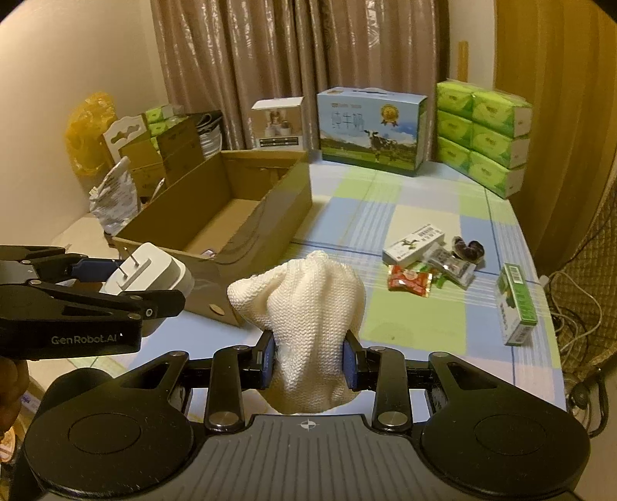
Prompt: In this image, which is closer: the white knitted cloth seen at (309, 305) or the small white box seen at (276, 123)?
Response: The white knitted cloth is nearer.

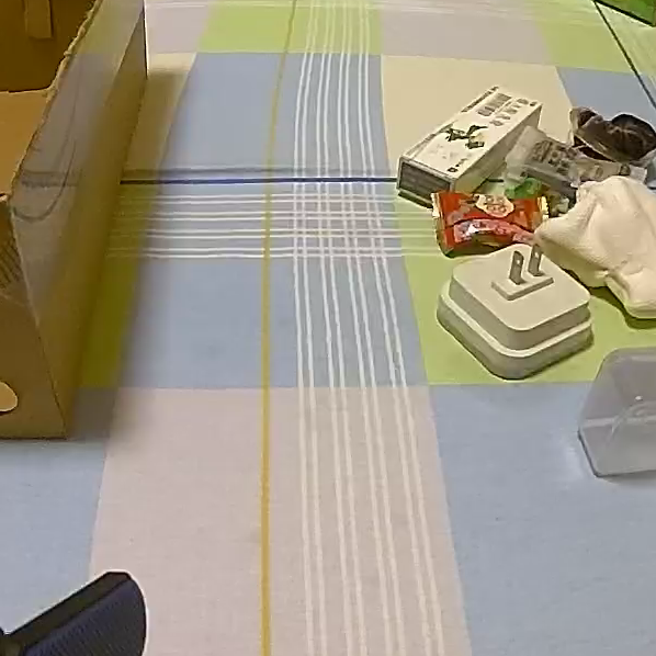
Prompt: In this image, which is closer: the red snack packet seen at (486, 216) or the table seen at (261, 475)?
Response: The table is nearer.

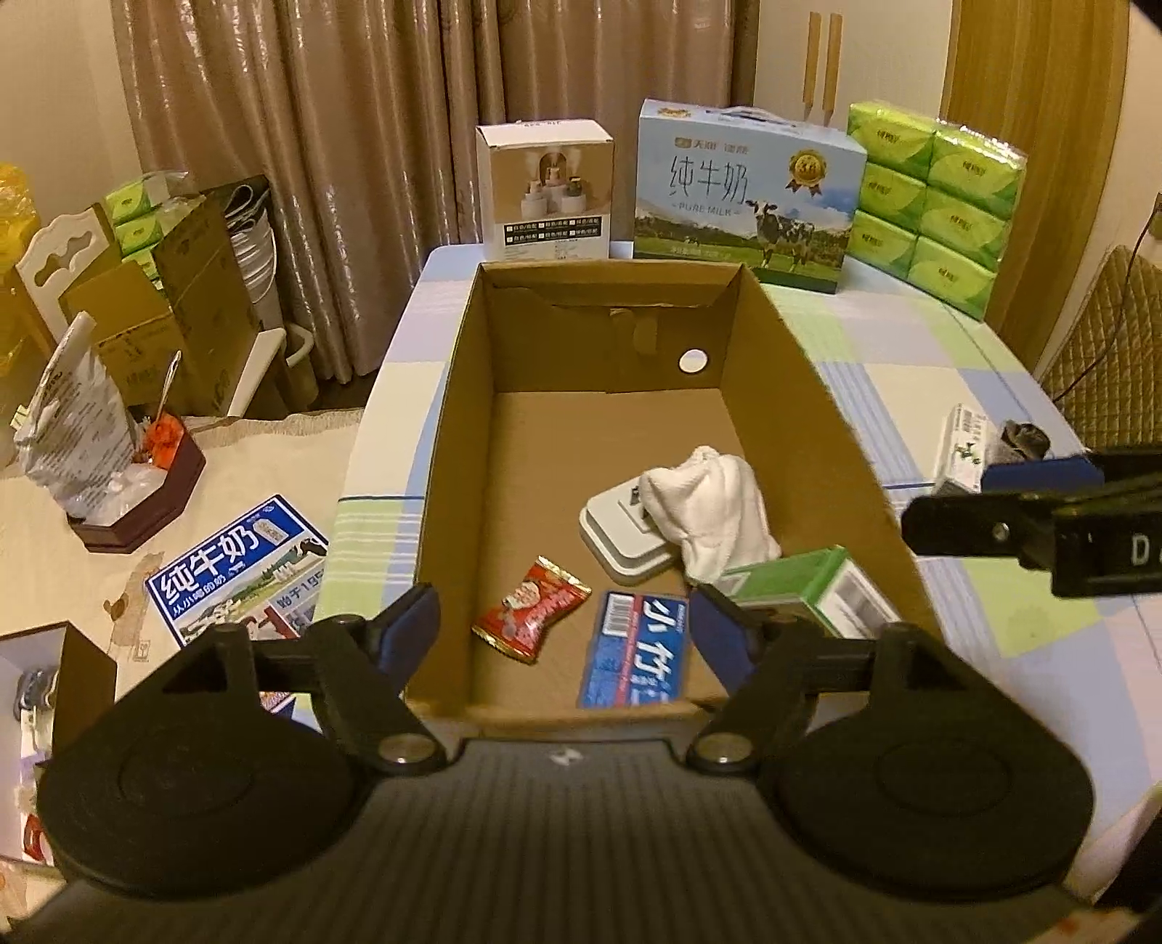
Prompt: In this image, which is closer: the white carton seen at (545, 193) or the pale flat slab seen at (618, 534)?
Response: The pale flat slab is nearer.

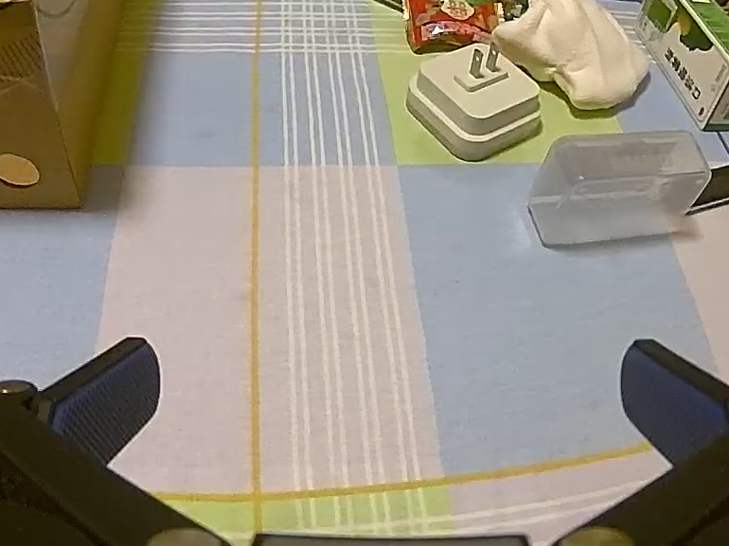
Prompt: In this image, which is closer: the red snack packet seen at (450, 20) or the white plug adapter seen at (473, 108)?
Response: The white plug adapter is nearer.

